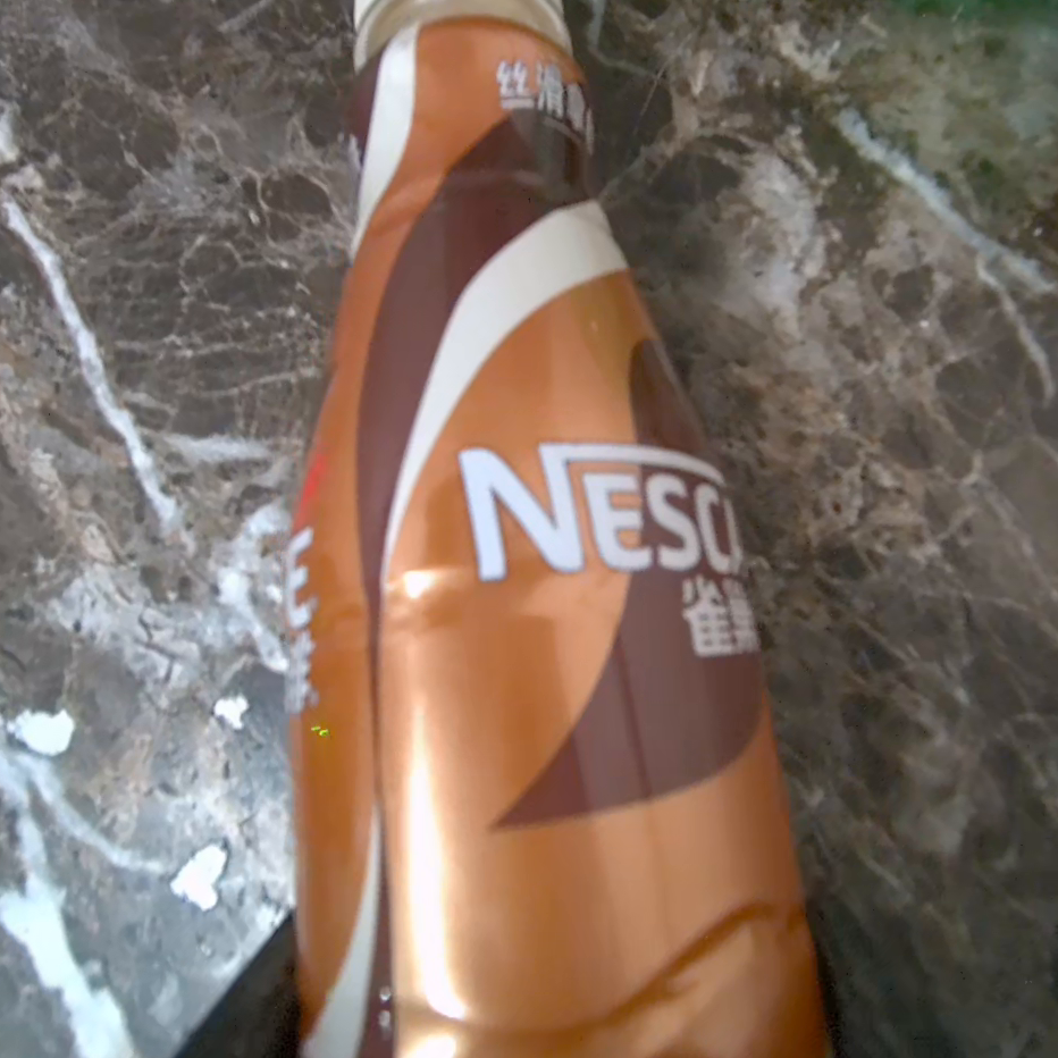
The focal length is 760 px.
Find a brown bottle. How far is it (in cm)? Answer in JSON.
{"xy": [560, 998], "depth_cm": 5.9}
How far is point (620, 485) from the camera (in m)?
0.07
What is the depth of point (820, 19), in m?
0.14
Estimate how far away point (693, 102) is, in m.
0.14
